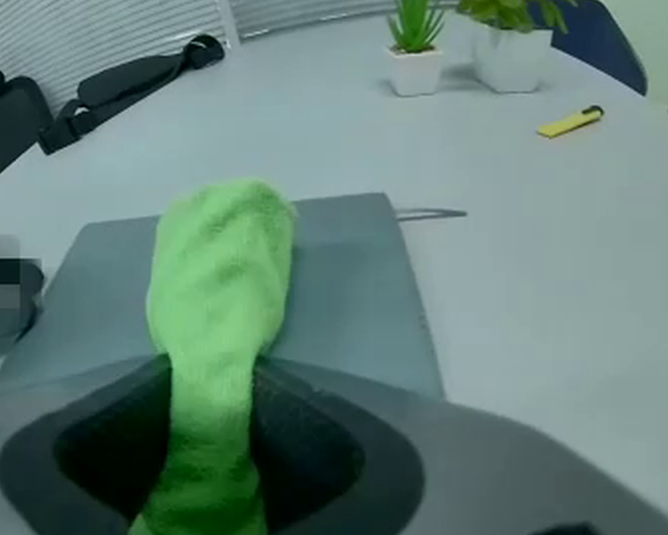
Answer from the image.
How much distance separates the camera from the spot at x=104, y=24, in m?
about 0.49 m
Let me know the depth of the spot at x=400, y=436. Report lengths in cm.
about 7 cm
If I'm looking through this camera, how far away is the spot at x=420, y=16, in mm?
about 247 mm
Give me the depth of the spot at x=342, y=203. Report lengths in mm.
about 177 mm
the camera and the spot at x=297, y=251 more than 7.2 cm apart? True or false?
true
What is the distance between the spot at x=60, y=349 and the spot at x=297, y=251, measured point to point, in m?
about 0.14 m
